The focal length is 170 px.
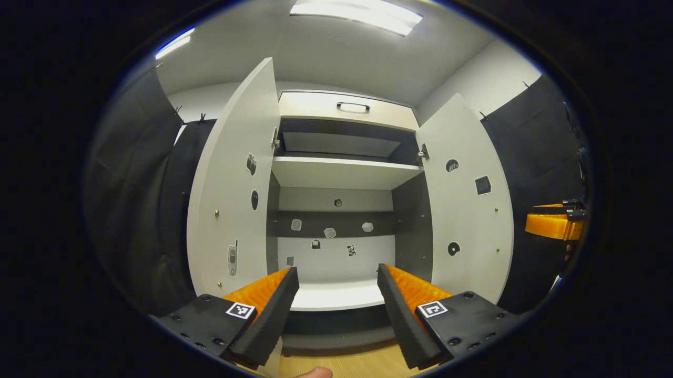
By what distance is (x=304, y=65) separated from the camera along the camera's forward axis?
5.318 ft
